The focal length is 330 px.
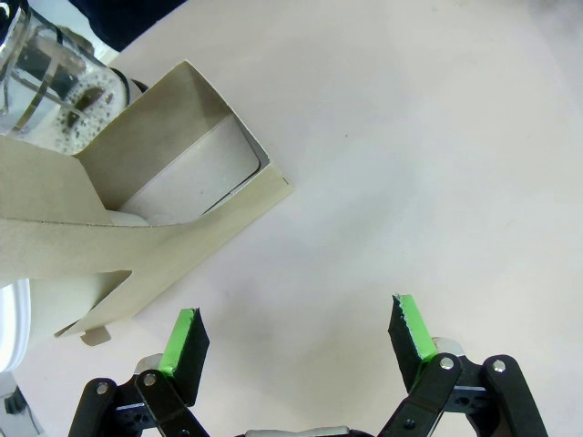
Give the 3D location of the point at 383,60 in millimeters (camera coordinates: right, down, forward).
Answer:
(76, -135, 243)

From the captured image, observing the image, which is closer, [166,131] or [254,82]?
[166,131]

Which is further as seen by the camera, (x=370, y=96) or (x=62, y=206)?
(x=370, y=96)

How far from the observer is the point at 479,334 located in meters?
0.218

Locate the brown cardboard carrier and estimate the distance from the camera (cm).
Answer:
(174, 195), 25.8 cm

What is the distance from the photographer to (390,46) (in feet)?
0.799

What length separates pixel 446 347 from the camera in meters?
0.102

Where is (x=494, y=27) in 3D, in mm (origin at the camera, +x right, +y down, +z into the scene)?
(192, -185, 231)

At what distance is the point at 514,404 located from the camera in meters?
0.069

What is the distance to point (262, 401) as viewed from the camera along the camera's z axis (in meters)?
0.237

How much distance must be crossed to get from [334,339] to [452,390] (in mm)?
161

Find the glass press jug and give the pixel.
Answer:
[50, 68]

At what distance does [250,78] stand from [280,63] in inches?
1.10

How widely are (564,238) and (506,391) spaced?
22.0 cm

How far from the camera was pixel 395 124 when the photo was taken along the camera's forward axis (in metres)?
0.239

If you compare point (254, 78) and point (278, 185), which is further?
point (254, 78)

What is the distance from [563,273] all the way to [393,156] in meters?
0.182

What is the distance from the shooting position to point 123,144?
0.632 ft

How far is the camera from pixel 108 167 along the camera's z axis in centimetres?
20.2
